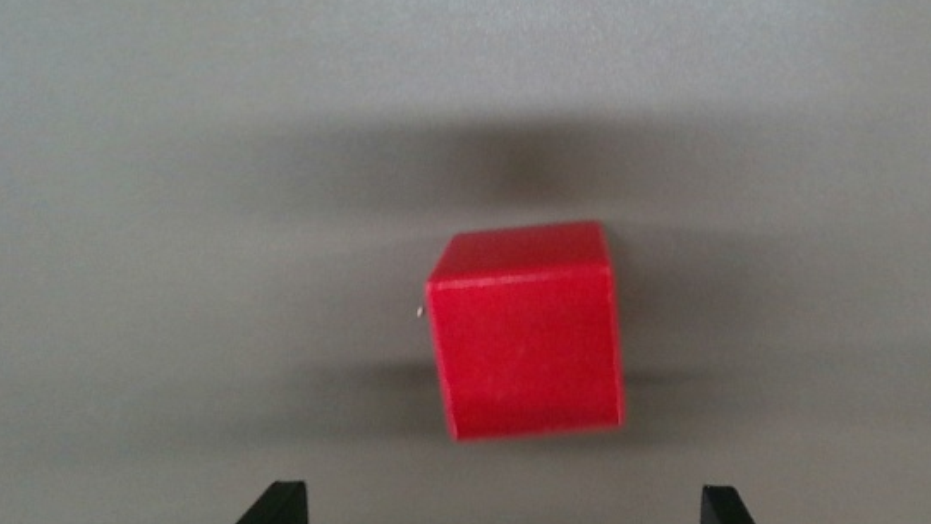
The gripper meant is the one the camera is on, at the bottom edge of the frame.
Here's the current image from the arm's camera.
How far do I need to slide sideways to line up with the red block? [m] Format: JSON Use signs: + is right.
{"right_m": 0.003}
How far does the hand need to go straight ahead to be even with the red block? [m] Format: JSON
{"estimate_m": 0.016}
camera image wise should i go up or down to be aiming at the red block
Format: JSON
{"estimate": "up"}
